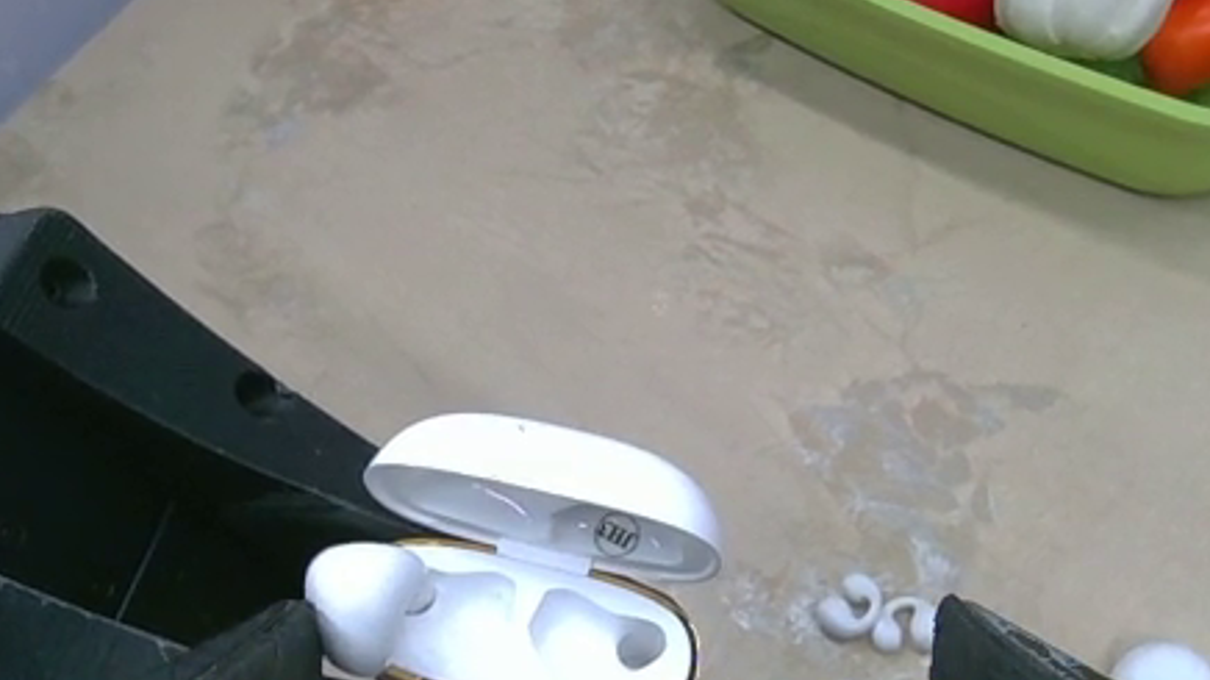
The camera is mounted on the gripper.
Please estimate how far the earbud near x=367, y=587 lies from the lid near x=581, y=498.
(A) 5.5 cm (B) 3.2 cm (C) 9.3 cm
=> (B) 3.2 cm
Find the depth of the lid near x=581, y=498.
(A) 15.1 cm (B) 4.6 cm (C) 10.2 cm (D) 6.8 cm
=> (A) 15.1 cm
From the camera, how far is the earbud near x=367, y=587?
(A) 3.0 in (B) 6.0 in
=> (B) 6.0 in
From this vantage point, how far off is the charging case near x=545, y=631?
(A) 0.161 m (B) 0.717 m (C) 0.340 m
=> (A) 0.161 m
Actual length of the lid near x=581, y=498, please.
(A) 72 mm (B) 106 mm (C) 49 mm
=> (C) 49 mm
